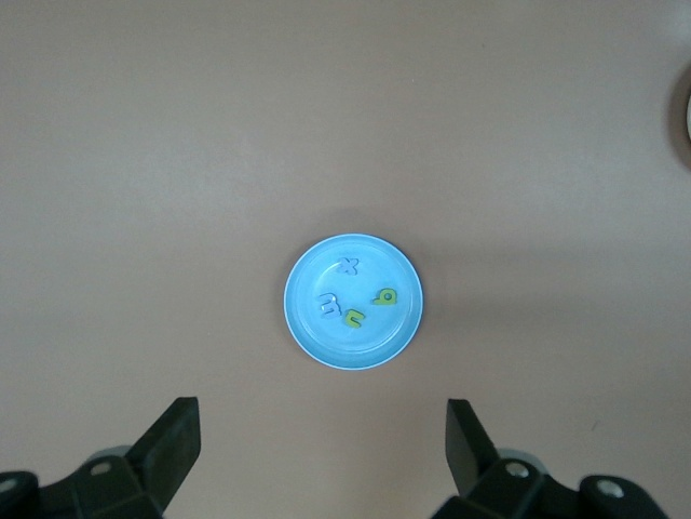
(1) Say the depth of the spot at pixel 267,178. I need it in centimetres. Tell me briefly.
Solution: The estimated depth of the spot at pixel 267,178 from the camera is 60.6 cm.
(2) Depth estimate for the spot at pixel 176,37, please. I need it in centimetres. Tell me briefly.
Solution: The range from the camera to the spot at pixel 176,37 is 58.2 cm.
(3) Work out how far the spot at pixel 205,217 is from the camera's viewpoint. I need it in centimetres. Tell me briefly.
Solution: The depth of the spot at pixel 205,217 is 61.1 cm.
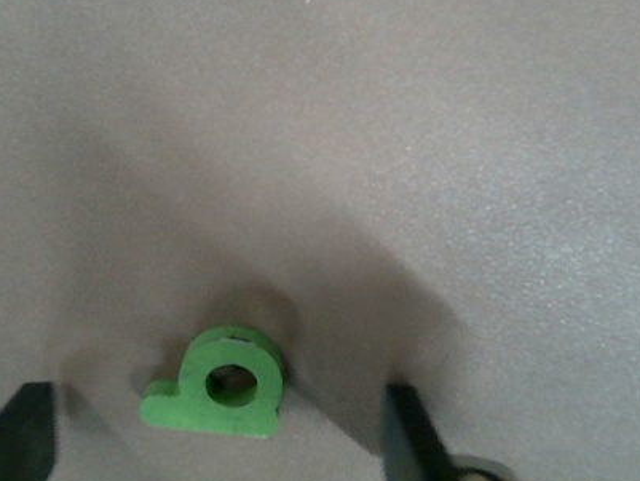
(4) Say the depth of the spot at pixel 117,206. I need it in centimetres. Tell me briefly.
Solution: The estimated depth of the spot at pixel 117,206 from the camera is 13.6 cm.
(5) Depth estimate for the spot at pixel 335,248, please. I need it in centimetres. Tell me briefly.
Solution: The range from the camera to the spot at pixel 335,248 is 14.1 cm.
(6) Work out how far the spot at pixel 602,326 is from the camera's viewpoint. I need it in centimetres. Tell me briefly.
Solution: The depth of the spot at pixel 602,326 is 14.8 cm.
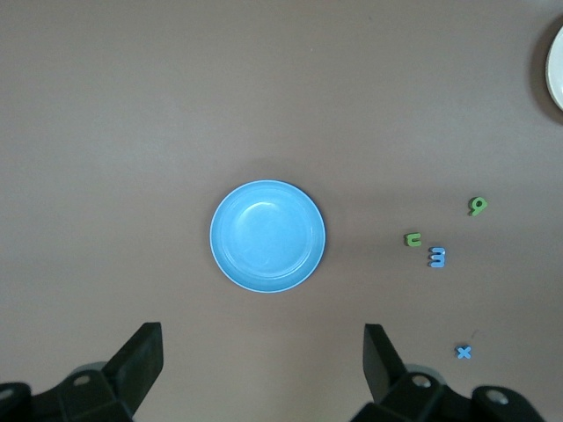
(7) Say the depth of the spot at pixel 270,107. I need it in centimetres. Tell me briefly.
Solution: The estimated depth of the spot at pixel 270,107 from the camera is 58.4 cm.
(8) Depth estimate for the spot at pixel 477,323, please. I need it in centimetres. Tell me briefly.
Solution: The range from the camera to the spot at pixel 477,323 is 64.1 cm.
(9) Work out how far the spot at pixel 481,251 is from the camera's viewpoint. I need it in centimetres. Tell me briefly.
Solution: The depth of the spot at pixel 481,251 is 62.2 cm.
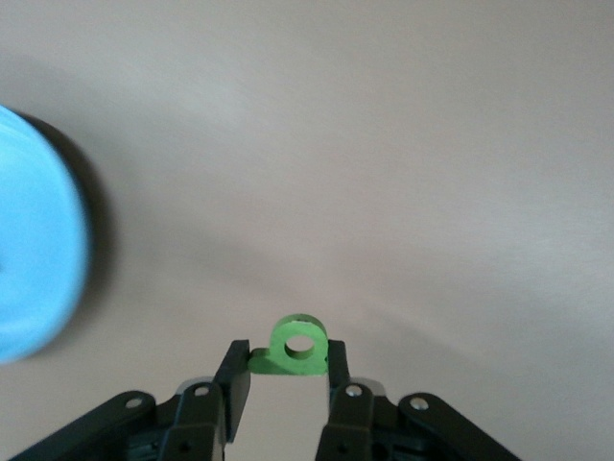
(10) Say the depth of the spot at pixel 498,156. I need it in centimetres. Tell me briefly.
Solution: The estimated depth of the spot at pixel 498,156 from the camera is 24.4 cm.
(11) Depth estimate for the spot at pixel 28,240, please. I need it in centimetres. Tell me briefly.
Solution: The range from the camera to the spot at pixel 28,240 is 28.4 cm.
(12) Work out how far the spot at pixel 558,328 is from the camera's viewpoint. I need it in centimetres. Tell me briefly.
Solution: The depth of the spot at pixel 558,328 is 25.2 cm.
